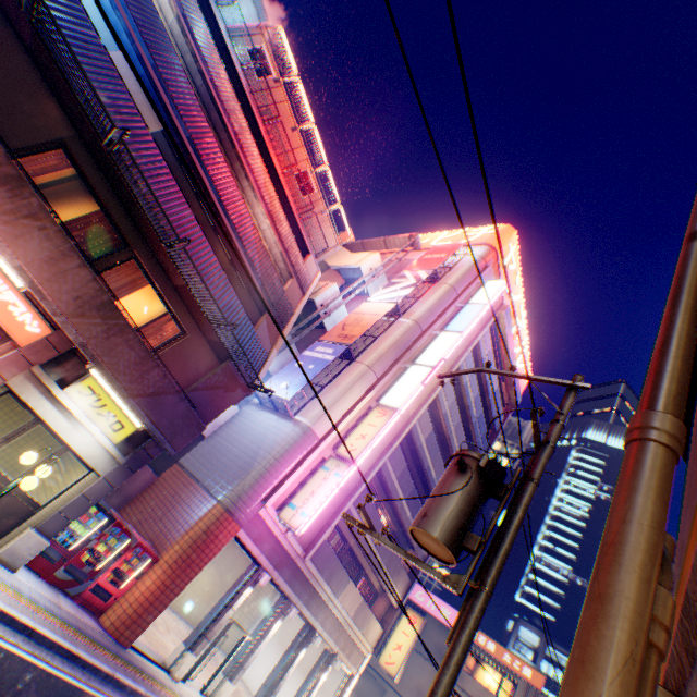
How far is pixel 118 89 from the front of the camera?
29.7 ft

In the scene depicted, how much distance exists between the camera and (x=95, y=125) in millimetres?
8078

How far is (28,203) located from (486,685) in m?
37.0

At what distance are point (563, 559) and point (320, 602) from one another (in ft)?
178

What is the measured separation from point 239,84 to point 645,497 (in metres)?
21.3

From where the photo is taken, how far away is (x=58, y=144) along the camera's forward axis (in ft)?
28.9

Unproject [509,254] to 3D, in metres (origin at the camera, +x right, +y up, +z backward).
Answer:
(12.70, 7.45, -27.55)

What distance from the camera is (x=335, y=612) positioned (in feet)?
58.2

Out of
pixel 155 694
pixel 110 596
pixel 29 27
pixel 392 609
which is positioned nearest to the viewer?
pixel 29 27

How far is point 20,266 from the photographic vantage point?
7535 mm

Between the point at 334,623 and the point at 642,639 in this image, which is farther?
the point at 334,623

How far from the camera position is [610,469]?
62625mm

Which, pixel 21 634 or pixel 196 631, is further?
pixel 196 631

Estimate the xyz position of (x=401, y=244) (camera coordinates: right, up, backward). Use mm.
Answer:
(4286, 8440, -28281)

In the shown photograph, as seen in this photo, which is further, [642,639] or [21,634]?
[21,634]

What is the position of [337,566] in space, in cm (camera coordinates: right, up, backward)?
(-57, -1081, -1725)

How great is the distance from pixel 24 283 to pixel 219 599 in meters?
21.8

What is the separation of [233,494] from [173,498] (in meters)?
2.88

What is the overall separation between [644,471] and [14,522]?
12.7m

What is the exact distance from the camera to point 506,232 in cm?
2767

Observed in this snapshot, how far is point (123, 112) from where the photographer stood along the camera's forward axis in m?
9.05

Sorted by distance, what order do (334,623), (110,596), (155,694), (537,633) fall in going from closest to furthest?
(155,694) < (110,596) < (334,623) < (537,633)

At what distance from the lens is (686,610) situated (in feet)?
4.91
